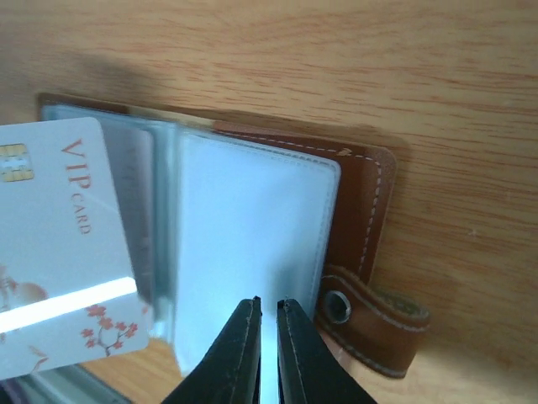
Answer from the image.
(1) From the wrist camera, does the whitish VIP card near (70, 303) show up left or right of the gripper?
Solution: Left
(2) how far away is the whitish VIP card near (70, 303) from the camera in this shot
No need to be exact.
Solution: 11 cm
